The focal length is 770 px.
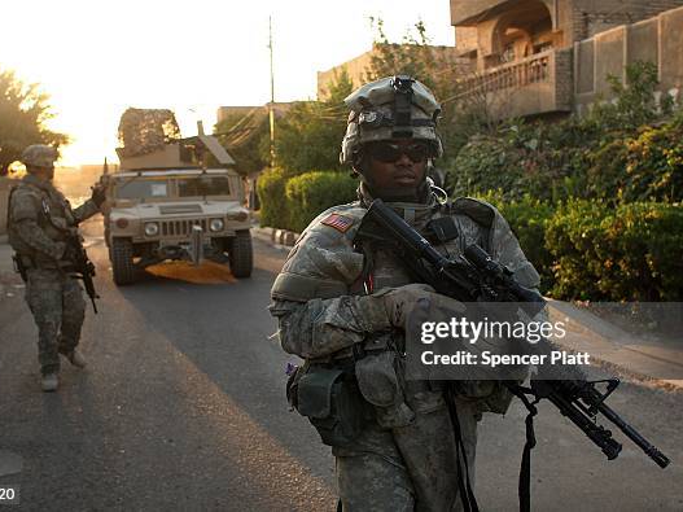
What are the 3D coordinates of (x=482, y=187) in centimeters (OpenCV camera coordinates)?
(222, -108, 1213)

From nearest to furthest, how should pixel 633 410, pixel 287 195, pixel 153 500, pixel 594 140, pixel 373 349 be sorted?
pixel 373 349
pixel 153 500
pixel 633 410
pixel 594 140
pixel 287 195

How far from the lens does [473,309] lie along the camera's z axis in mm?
1934

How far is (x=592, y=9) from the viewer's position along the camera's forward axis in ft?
57.6

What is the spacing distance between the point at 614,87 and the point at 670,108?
43.9 inches

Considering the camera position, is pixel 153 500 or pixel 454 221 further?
pixel 153 500

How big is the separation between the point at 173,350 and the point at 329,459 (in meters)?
3.04

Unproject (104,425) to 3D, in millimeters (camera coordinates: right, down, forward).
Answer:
(-1387, 993, 4483)

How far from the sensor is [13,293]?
10365mm

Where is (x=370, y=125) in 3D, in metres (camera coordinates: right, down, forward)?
(0.08, -0.36, 2.13)

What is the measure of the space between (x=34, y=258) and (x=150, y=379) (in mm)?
1182

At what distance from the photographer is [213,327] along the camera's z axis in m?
7.62

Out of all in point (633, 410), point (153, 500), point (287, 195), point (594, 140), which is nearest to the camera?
point (153, 500)

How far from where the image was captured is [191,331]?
7440 millimetres

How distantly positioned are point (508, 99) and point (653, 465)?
13.4 meters

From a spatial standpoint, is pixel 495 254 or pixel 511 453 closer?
pixel 495 254

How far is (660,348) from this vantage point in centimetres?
583

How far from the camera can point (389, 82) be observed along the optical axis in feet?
7.19

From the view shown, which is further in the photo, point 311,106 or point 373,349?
point 311,106

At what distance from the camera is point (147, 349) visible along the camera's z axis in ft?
21.8

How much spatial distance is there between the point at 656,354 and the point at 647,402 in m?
1.05

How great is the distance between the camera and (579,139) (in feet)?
39.0

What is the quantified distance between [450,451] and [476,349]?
314 millimetres
